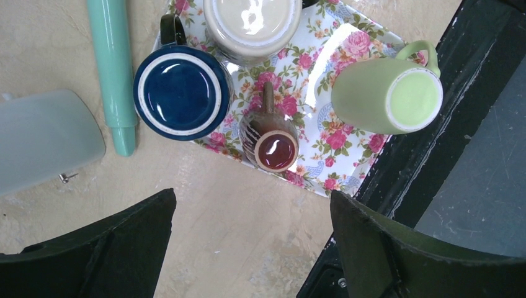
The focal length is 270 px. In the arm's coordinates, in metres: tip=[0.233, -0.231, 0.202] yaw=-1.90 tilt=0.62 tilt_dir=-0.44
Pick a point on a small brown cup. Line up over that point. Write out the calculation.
Small brown cup: pixel (273, 146)
Going straight down, the gripper lands at: (248, 151)
Gap right in the picture ≈ 0.022 m
Gap up in the picture ≈ 0.006 m
Picture right, in the arm's axes = (cos(yaw), sin(yaw)) = (cos(-1.90), sin(-1.90)) = (-0.323, -0.946)
Picture up, in the arm's axes = (-sin(yaw), cos(yaw)) = (0.946, -0.323)
Move = gap right × picture right + gap up × picture up = 0.022 × (-0.323, -0.946) + 0.006 × (0.946, -0.323) = (-0.001, -0.023) m
Goal = tip + move = (0.233, -0.231) + (-0.001, -0.023) = (0.232, -0.254) m
Length of the move = √((-0.001)² + (-0.023)²) = 0.023 m
Lined up before moving (within 0.02 m)? 0.023 ≥ 0.02, so no
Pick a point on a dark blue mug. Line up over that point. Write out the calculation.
Dark blue mug: pixel (181, 92)
Going straight down, the gripper lands at: (248, 151)
Gap right in the picture ≈ -0.057 m
Gap up in the picture ≈ 0.055 m
Picture right, in the arm's axes = (cos(yaw), sin(yaw)) = (cos(-1.90), sin(-1.90)) = (-0.323, -0.946)
Picture up, in the arm's axes = (-sin(yaw), cos(yaw)) = (0.946, -0.323)
Move = gap right × picture right + gap up × picture up = -0.057 × (-0.323, -0.946) + 0.055 × (0.946, -0.323) = (0.070, 0.036) m
Goal = tip + move = (0.233, -0.231) + (0.070, 0.036) = (0.303, -0.195) m
Length of the move = √(0.070² + 0.036²) = 0.079 m
Lined up before moving (within 0.02 m)? 0.079 ≥ 0.02, so no
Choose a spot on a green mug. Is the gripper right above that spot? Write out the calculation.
Green mug: pixel (384, 93)
Going straight down, the gripper lands at: (248, 151)
Gap right in the picture ≈ 0.119 m
Gap up in the picture ≈ 0.056 m
Picture right, in the arm's axes = (cos(yaw), sin(yaw)) = (cos(-1.90), sin(-1.90)) = (-0.323, -0.946)
Picture up, in the arm's axes = (-sin(yaw), cos(yaw)) = (0.946, -0.323)
Move = gap right × picture right + gap up × picture up = 0.119 × (-0.323, -0.946) + 0.056 × (0.946, -0.323) = (0.015, -0.131) m
Goal = tip + move = (0.233, -0.231) + (0.015, -0.131) = (0.248, -0.362) m
Length of the move = √(0.015² + (-0.131)²) = 0.132 m
Lined up (within 0.02 m)? 0.132 ≥ 0.02, so no
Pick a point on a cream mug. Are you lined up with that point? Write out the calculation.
Cream mug: pixel (251, 25)
Going straight down, the gripper lands at: (248, 151)
Gap right in the picture ≈ 0.003 m
Gap up in the picture ≈ 0.110 m
Picture right, in the arm's axes = (cos(yaw), sin(yaw)) = (cos(-1.90), sin(-1.90)) = (-0.323, -0.946)
Picture up, in the arm's axes = (-sin(yaw), cos(yaw)) = (0.946, -0.323)
Move = gap right × picture right + gap up × picture up = 0.003 × (-0.323, -0.946) + 0.110 × (0.946, -0.323) = (0.103, -0.038) m
Goal = tip + move = (0.233, -0.231) + (0.103, -0.038) = (0.336, -0.269) m
Length of the move = √(0.103² + (-0.038)²) = 0.110 m
Lined up (within 0.02 m)? 0.110 ≥ 0.02, so no
